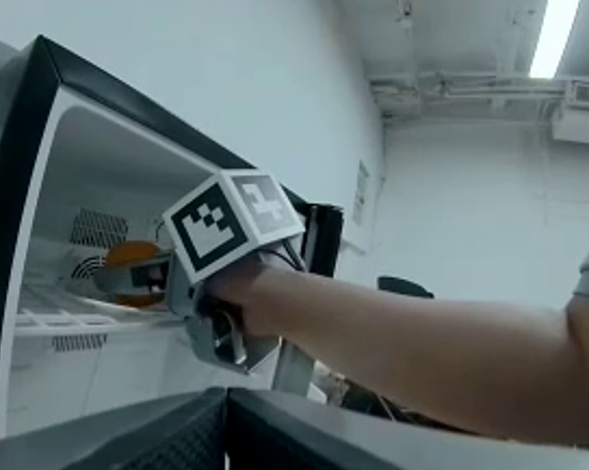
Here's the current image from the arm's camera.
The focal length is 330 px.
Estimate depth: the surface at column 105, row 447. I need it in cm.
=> 6.1 cm.
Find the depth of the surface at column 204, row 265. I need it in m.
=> 0.233 m.
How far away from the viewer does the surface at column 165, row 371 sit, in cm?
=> 52.2 cm.
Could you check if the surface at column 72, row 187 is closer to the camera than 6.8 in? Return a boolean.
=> False
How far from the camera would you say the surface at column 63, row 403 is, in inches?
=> 14.0 in.
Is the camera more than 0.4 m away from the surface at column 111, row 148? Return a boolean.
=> False
